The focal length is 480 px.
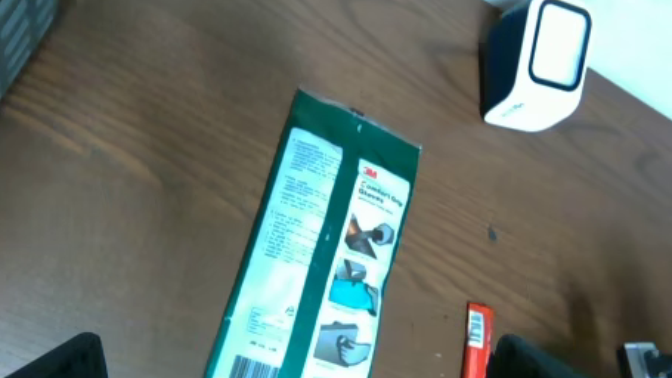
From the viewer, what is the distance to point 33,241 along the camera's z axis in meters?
0.32

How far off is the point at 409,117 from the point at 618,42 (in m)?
0.29

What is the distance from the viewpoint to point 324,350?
0.39 metres

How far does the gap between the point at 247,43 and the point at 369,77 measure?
0.415 feet

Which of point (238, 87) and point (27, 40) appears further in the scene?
point (238, 87)

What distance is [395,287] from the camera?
1.471 ft

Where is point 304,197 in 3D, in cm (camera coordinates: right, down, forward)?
(-2.8, 0.7, 41.2)

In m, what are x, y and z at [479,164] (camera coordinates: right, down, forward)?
(0.149, -0.026, 0.522)

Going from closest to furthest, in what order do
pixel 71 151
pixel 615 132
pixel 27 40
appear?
pixel 27 40 → pixel 71 151 → pixel 615 132

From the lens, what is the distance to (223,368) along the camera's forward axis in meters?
0.36

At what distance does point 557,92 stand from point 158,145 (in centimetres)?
38.9

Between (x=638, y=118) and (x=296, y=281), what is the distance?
532 millimetres

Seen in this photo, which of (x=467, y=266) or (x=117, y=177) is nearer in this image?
(x=117, y=177)

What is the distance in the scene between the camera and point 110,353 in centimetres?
33.1

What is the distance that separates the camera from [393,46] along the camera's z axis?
1.646 ft

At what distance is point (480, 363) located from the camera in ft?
1.54

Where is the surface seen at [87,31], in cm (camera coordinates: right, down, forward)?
(-19.9, -12.6, 36.7)

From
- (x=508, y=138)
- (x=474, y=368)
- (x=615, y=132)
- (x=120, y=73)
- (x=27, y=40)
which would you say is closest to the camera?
(x=27, y=40)

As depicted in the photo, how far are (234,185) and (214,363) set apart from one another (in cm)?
14.2

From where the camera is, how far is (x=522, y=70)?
1.587 feet

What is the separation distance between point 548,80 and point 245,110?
0.30m

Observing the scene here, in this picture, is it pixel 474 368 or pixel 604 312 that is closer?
pixel 474 368

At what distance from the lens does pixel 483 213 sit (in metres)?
0.51
